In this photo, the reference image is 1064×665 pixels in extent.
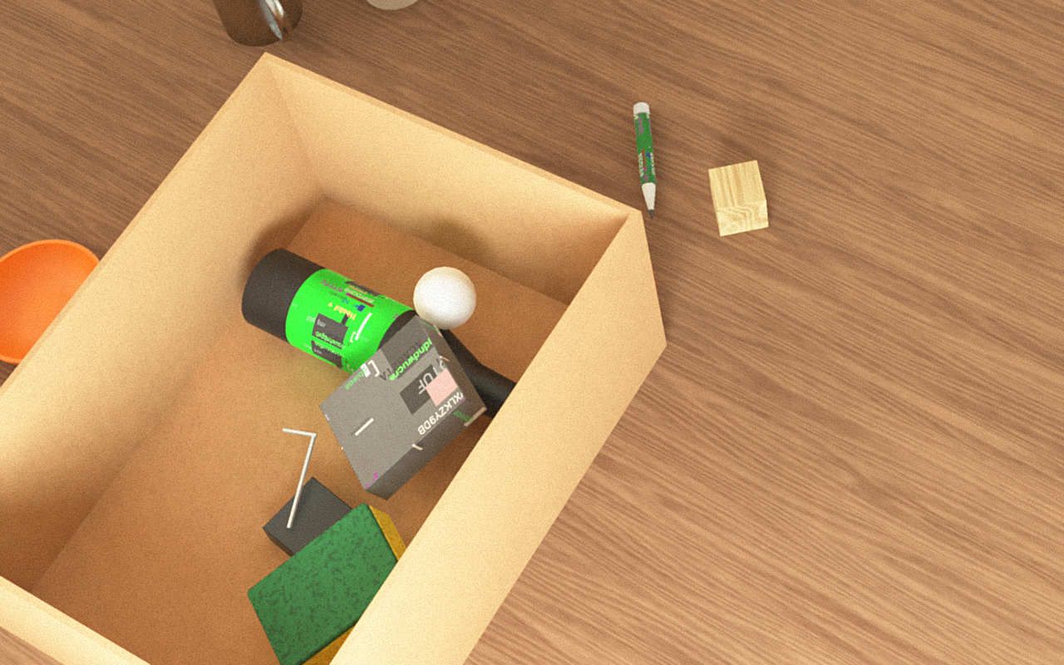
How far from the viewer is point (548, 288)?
1398 mm

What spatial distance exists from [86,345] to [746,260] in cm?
46.4

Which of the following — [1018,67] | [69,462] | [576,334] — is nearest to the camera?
[576,334]

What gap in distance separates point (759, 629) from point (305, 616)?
29.2 centimetres

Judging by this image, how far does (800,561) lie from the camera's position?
1.281m

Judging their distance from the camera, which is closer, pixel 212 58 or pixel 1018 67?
pixel 1018 67

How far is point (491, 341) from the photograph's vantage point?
1398 mm

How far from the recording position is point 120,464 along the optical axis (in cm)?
138.7

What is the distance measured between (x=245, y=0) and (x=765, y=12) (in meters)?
0.403

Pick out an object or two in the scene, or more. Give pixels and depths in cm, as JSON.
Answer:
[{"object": "marker", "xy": [645, 154], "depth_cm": 144.9}, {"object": "bowl", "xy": [37, 291], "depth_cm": 148.1}]

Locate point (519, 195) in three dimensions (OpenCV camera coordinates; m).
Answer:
(-0.008, -0.091, 1.299)

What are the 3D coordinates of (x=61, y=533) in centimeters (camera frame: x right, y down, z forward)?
(-32.6, 13.9, 135.8)

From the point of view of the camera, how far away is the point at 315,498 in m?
1.332

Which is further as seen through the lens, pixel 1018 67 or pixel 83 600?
pixel 1018 67

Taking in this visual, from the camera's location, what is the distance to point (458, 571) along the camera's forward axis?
1.210m

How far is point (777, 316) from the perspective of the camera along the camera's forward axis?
1.376m

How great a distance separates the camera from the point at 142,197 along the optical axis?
1.516 metres

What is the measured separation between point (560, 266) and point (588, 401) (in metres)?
0.114
